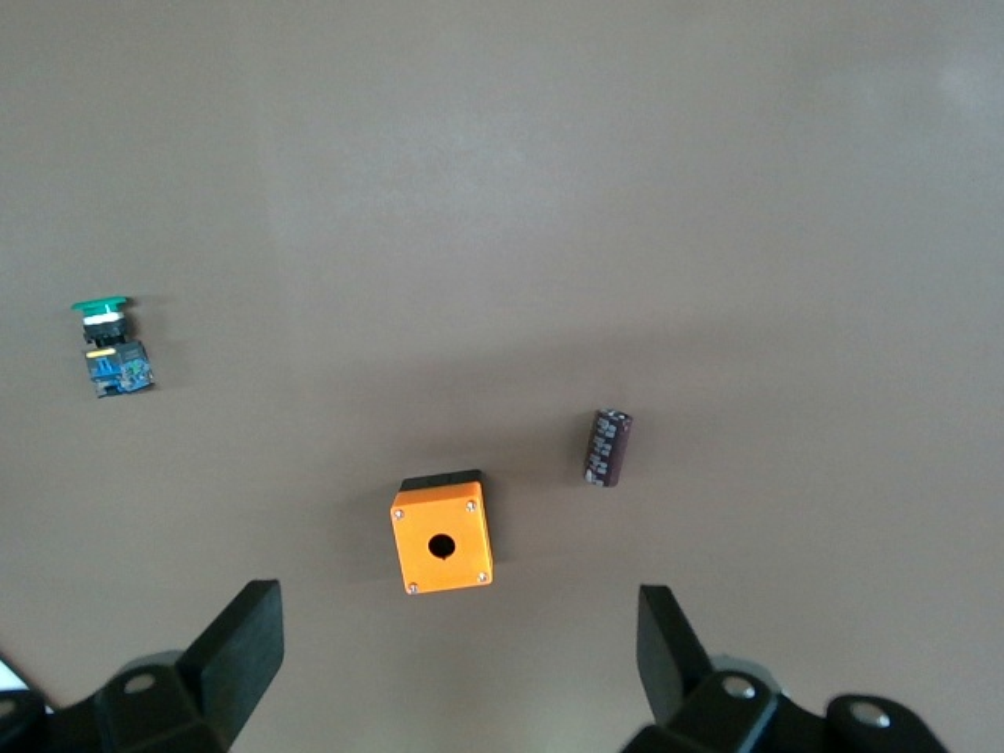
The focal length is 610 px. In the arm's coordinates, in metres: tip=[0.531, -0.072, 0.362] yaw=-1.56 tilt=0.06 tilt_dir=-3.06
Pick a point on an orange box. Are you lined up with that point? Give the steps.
Orange box: at (436, 510)
Spot straight below the gripper: (487, 374)
Error right in the image: about -0.040 m
Error up in the image: about -0.100 m
Image right, in the arm's axes = (cos(yaw), sin(yaw)) = (cos(-1.56), sin(-1.56)) = (0.011, -1.000)
Image up, in the arm's axes = (-sin(yaw), cos(yaw)) = (1.000, 0.011)
Move = error right * image right + error up * image up = -0.040 * (0.011, -1.000) + (-0.100) * (1.000, 0.011) = (-0.100, 0.039) m
New position = tip + move = (0.531, -0.072) + (-0.100, 0.039) = (0.431, -0.033) m
Length of the move = sqrt((-0.100)^2 + 0.039^2) = 0.107 m
Lined up (within 0.02 m)? 0.107 >= 0.02, so no
